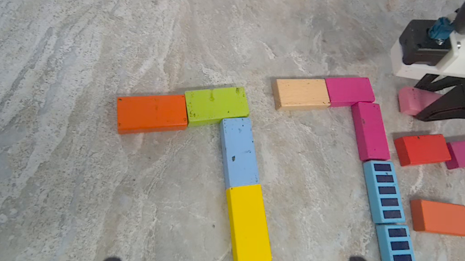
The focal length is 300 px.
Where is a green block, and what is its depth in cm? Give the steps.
Location: (217, 104)
Opposite edges: (187, 109), (246, 101)
Size in pixels = √((246 − 187)² + (109 − 101)²) = 60 px
Real size ≈ 5.9 cm
Distance from the camera = focal length × real size / size in pixels = 300 × 5.9 / 60 = 29.5 cm
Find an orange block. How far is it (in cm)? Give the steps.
Location: (144, 113)
Opposite edges: (117, 115), (187, 112)
Size in pixels = √((187 − 117)² + (115 − 112)²) = 70 px
Real size ≈ 6.1 cm
Distance from the camera = focal length × real size / size in pixels = 300 × 6.1 / 70 = 26.1 cm
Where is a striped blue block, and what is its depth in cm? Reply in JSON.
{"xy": [394, 241], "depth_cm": 29.4}
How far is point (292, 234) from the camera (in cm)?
28.4
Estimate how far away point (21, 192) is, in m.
0.24
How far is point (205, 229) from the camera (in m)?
0.27
